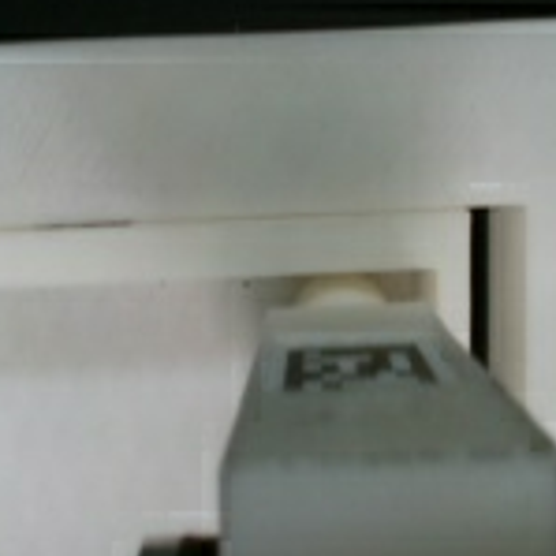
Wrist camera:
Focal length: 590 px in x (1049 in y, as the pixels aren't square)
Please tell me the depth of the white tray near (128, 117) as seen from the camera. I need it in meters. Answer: 0.122
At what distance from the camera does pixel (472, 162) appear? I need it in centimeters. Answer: 11.6
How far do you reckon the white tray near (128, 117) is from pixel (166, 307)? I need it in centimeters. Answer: 3.6
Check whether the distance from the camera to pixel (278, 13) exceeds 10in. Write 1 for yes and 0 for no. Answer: 0
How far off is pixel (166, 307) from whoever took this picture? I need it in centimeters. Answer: 15.0
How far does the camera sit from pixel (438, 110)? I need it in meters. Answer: 0.116
